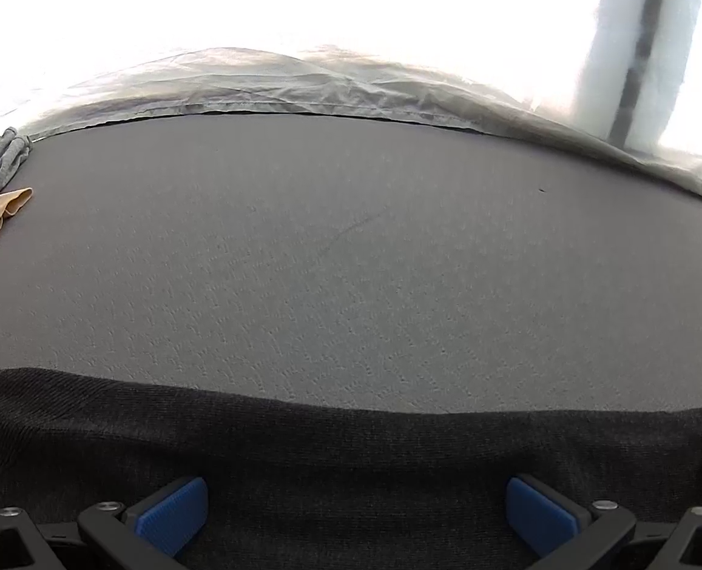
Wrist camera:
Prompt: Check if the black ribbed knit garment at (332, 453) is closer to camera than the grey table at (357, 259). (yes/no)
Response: Yes

